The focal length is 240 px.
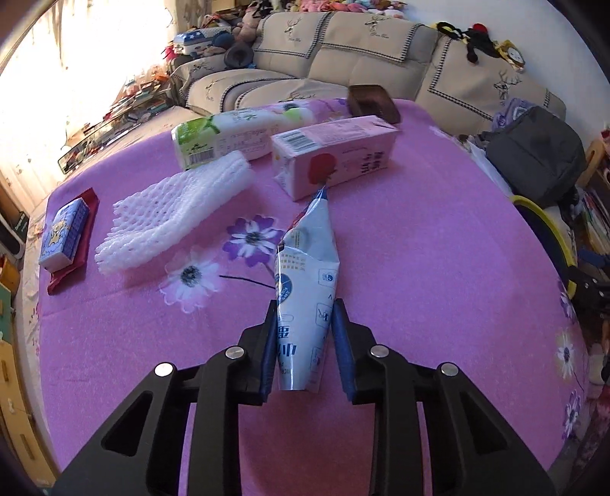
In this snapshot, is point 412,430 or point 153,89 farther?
point 153,89

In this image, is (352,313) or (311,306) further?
(352,313)

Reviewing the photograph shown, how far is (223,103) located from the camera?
111.9cm

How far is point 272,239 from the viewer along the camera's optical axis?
17.5 centimetres

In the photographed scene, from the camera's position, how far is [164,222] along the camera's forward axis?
5.56 inches

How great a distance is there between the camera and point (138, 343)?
0.124m

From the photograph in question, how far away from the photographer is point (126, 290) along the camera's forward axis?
0.474ft

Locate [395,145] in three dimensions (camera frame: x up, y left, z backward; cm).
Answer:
(13.4, -11.8, -26.0)

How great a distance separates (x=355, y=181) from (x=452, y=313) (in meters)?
0.146

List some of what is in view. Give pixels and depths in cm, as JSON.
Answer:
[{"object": "pink floral worktop", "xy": [419, 229], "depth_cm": 18.6}, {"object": "pink carton", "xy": [335, 153], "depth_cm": 17.8}, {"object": "counter", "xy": [419, 248], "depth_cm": 17.5}, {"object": "crumpled blue-and-white wrapper", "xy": [305, 275], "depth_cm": 11.4}]

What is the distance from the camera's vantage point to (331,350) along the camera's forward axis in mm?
130

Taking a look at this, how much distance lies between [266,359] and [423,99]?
1287 mm

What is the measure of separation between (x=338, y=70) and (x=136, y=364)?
1.536m

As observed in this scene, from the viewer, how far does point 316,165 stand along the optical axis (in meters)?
0.176

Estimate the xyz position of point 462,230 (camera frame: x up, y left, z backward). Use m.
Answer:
(0.020, -0.154, -0.188)

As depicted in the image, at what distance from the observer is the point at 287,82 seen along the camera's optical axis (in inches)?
39.75

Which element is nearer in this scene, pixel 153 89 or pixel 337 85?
pixel 337 85

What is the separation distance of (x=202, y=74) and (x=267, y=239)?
188.3 cm
